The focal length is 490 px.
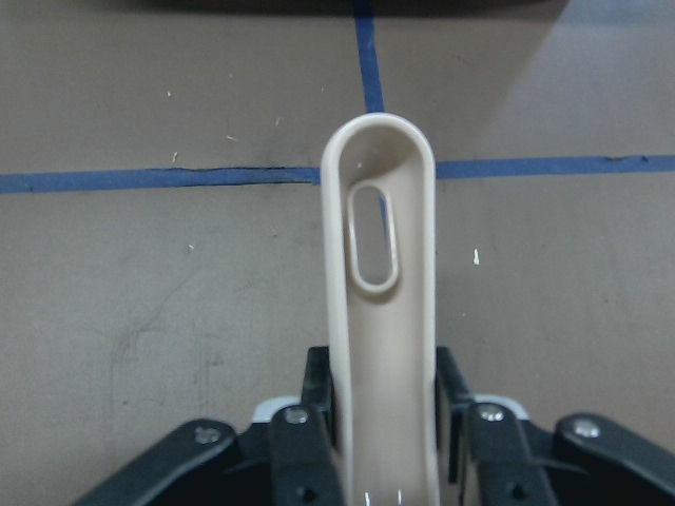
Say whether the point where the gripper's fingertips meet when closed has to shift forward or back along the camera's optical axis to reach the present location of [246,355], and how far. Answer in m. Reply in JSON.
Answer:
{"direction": "forward", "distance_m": 0.058}

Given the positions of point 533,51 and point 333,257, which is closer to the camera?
point 333,257

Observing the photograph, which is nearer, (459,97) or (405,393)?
(405,393)

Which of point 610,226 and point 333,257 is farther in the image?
point 610,226

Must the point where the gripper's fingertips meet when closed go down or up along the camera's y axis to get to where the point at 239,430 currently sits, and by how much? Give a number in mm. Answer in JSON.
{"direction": "down", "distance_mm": 37}

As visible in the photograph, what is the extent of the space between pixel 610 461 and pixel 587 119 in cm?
23.0

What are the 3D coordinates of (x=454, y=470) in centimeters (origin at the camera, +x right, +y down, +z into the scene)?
(2.7, 5.5, 12.3)

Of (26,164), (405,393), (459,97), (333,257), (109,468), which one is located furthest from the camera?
(459,97)

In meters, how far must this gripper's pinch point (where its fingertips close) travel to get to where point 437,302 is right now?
0.082

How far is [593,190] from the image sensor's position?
260 millimetres

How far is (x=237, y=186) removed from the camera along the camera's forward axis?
0.793ft

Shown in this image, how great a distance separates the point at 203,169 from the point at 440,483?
0.175 meters

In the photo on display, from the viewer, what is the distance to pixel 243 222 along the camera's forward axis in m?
0.236

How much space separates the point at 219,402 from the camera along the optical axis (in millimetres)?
210

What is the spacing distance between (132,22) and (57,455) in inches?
8.55

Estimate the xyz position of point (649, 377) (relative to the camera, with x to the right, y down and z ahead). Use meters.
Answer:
(0.142, 0.059, 0.231)

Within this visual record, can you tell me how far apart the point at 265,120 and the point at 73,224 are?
104 mm

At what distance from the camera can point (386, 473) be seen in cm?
15.5

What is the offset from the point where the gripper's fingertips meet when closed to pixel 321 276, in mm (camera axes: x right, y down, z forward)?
(-23, -27, 72)

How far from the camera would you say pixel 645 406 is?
0.226 m

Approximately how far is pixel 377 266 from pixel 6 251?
0.552 feet

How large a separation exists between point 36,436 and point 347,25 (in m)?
0.252

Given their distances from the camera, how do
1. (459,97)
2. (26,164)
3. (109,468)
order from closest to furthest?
1. (109,468)
2. (26,164)
3. (459,97)

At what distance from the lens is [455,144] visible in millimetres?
261

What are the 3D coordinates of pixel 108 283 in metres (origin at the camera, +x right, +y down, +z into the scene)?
(-0.107, 0.014, 0.221)

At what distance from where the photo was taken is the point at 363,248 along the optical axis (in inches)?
9.26

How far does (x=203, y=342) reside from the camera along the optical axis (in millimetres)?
217
